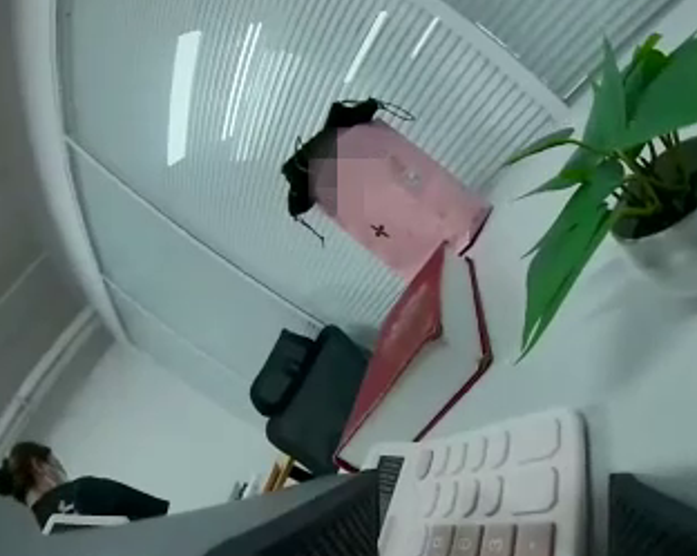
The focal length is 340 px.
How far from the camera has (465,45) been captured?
0.56 metres

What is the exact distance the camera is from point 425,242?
22.55 inches

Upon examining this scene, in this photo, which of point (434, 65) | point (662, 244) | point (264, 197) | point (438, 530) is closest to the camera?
point (662, 244)

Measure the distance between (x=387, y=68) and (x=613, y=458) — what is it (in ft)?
2.56

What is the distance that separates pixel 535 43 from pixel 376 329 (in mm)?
1020

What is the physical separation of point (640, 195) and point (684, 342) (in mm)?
63

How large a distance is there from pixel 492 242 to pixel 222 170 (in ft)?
3.15

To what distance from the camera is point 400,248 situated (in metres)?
0.62

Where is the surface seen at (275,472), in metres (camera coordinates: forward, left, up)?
(1.461, 0.375, -0.852)

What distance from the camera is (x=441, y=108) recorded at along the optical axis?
66.6 centimetres

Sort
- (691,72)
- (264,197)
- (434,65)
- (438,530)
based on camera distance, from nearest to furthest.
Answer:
1. (691,72)
2. (438,530)
3. (434,65)
4. (264,197)

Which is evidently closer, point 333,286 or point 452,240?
point 452,240

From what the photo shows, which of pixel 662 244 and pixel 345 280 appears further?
pixel 345 280

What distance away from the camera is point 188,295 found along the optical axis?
6.040 feet

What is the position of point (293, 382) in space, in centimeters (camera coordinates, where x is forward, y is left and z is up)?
(131.7, 22.1, -39.4)

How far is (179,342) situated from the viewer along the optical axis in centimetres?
243.3

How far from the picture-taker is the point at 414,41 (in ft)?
2.00

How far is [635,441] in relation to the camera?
0.08 m

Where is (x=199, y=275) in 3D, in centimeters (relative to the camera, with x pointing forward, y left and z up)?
(163.2, 68.6, 1.6)

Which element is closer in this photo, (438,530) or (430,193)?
(438,530)

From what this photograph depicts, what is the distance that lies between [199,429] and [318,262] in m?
2.66

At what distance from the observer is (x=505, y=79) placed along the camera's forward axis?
560 mm

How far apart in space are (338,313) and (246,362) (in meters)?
1.03
